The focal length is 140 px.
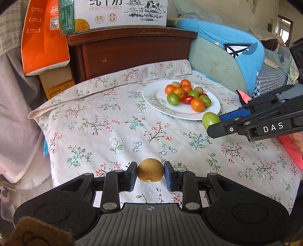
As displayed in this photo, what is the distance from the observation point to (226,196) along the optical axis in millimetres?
62

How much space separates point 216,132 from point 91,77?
1.252ft

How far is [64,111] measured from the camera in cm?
30.3

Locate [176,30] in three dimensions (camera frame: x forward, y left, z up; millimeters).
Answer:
(420, -92, 369)

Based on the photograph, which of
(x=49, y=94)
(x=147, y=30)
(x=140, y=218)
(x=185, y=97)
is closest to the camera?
(x=140, y=218)

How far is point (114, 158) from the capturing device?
22.4cm

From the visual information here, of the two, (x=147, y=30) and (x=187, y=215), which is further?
(x=147, y=30)

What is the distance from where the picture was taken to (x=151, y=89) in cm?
37.4

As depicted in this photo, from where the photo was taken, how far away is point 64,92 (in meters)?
0.33

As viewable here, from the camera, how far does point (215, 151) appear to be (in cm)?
24.1

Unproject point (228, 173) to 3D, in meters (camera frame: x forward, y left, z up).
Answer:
(0.209, -0.132, -0.074)

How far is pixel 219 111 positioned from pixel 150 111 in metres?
0.18

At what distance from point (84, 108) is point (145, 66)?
25.4 cm

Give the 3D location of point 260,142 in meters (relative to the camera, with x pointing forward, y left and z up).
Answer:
(0.268, -0.262, -0.028)

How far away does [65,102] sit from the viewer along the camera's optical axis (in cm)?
32.6

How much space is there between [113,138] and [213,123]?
0.17 m

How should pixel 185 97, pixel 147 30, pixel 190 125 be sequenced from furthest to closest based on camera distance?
pixel 147 30 → pixel 185 97 → pixel 190 125

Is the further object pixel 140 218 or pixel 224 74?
pixel 224 74

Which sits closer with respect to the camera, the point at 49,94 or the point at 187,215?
the point at 187,215

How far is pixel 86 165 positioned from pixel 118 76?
0.950ft

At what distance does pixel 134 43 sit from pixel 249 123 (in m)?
0.42

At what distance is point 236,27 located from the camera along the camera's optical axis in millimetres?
929

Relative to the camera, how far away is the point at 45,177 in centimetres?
46.7
